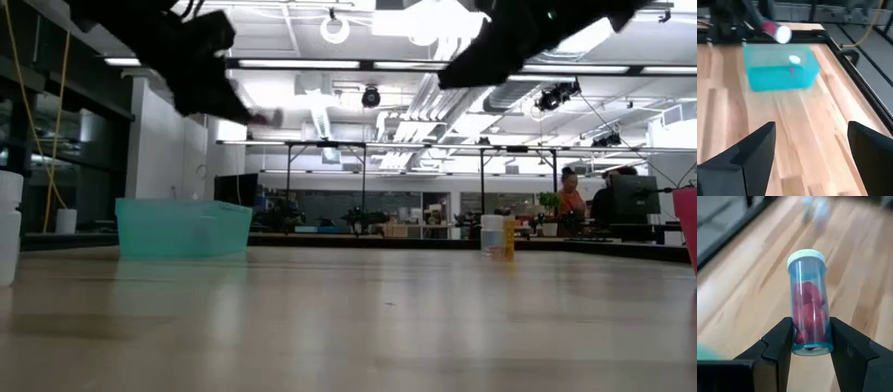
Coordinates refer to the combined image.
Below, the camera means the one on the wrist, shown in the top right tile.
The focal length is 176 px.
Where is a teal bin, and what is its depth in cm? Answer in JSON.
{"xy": [780, 67], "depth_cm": 42.1}
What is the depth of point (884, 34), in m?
3.000
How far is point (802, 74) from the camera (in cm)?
43.4
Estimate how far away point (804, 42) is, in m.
0.650
